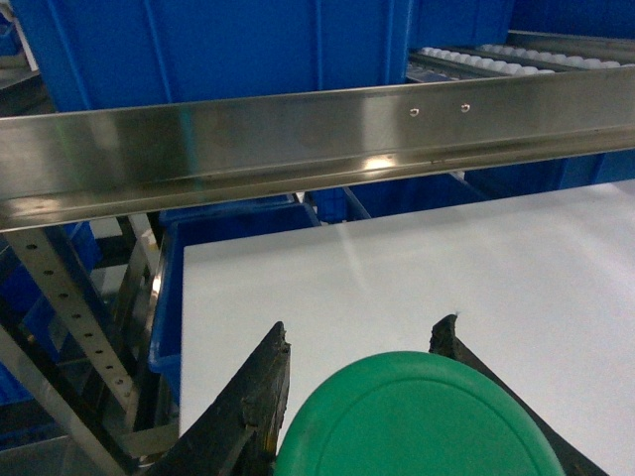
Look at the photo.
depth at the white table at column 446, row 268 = 0.46 m.
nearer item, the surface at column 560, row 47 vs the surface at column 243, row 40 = The surface at column 243, row 40.
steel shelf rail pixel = column 298, row 139
